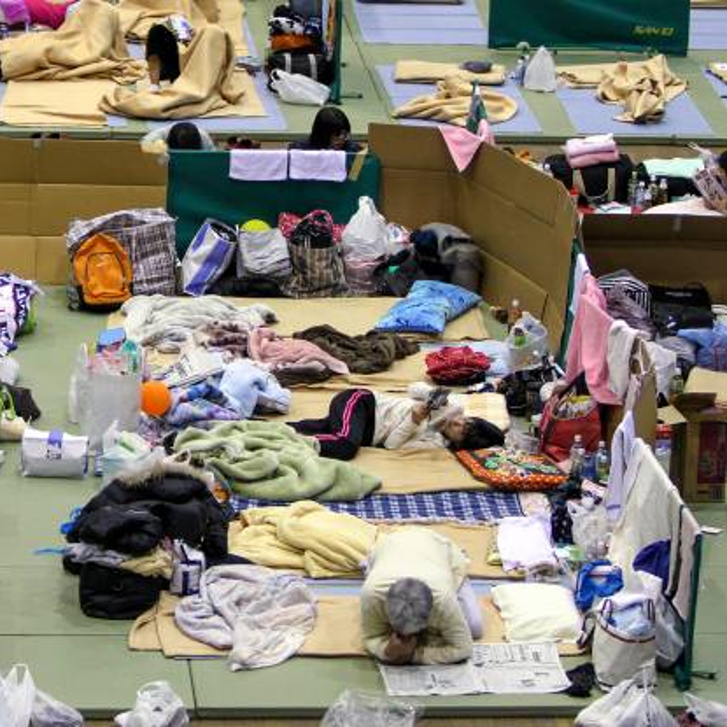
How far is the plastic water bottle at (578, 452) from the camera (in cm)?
1581.2
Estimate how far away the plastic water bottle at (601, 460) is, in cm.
1582.0
